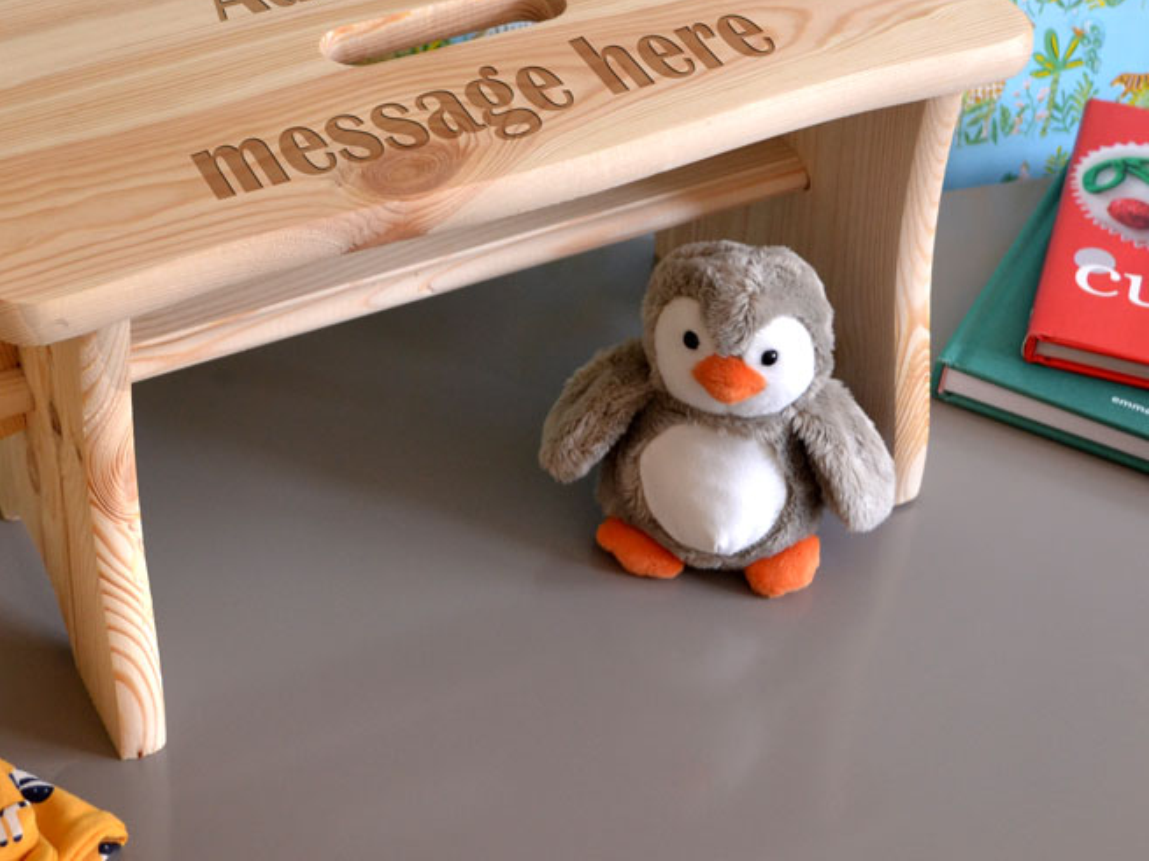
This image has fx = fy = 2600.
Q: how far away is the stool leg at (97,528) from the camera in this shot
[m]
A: 0.897 metres
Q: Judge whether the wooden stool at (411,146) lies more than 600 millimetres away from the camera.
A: yes
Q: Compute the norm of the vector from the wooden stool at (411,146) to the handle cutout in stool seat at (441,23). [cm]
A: 9.2 centimetres
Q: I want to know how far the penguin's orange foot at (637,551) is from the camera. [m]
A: 1.020 metres
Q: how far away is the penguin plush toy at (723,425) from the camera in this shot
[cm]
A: 99.2 centimetres
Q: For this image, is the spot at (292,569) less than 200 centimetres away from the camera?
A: yes
